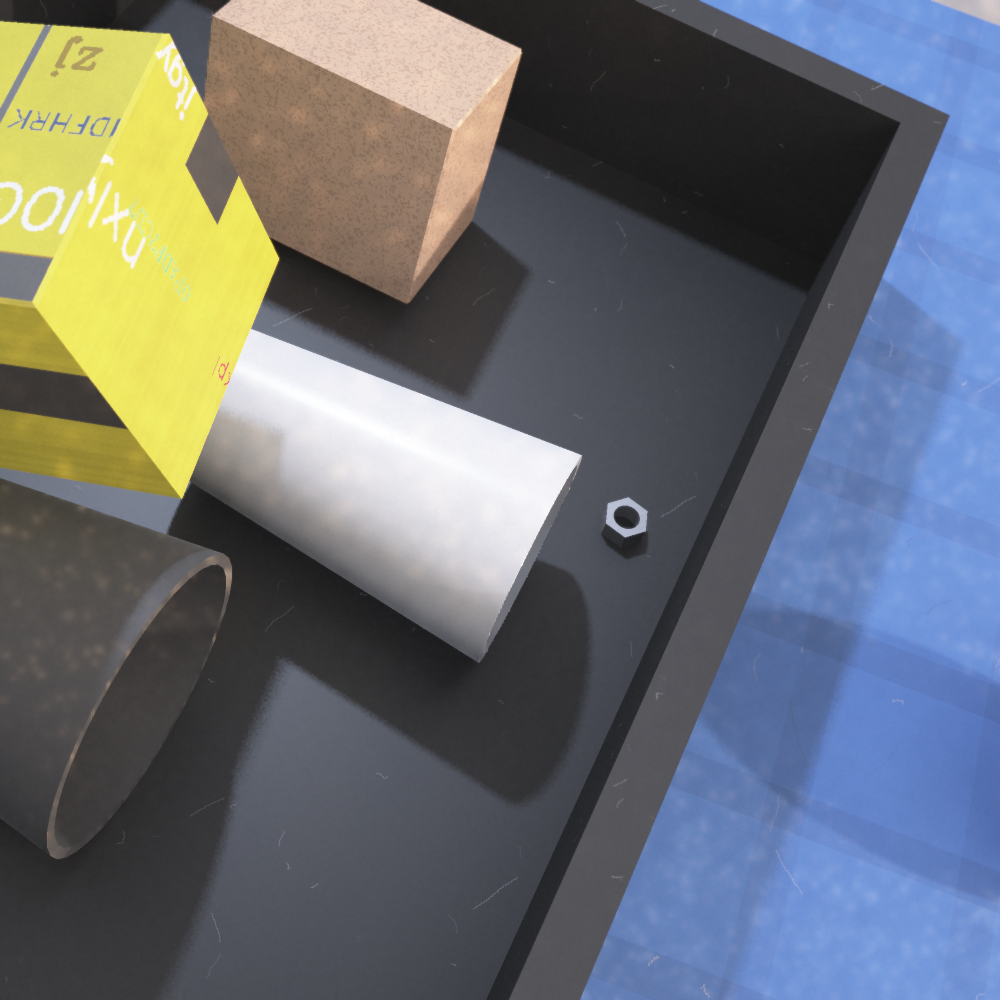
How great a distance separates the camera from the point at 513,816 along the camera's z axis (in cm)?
40.4

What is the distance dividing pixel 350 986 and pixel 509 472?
5.49 inches

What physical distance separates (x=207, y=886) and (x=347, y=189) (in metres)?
0.215

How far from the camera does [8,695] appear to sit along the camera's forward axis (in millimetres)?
321

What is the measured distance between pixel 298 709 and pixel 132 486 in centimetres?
9.8

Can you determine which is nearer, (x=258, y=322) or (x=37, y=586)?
(x=37, y=586)

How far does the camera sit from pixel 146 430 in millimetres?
318

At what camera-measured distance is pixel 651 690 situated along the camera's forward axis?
1.150 ft

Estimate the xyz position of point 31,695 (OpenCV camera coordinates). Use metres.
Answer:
(-0.104, 0.043, 0.320)

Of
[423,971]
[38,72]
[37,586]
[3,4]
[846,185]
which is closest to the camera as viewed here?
[38,72]

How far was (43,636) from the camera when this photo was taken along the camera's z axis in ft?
1.058

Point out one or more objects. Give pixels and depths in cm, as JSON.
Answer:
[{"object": "box", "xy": [359, 127], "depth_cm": 43.8}]

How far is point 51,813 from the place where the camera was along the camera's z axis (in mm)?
324

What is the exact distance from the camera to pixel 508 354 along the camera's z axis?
486 millimetres

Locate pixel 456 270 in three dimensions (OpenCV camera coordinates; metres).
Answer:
(-0.015, -0.079, 0.501)

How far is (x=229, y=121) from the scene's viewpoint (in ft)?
1.497

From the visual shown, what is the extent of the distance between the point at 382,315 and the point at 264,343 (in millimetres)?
86

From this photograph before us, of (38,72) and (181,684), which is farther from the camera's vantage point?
(181,684)
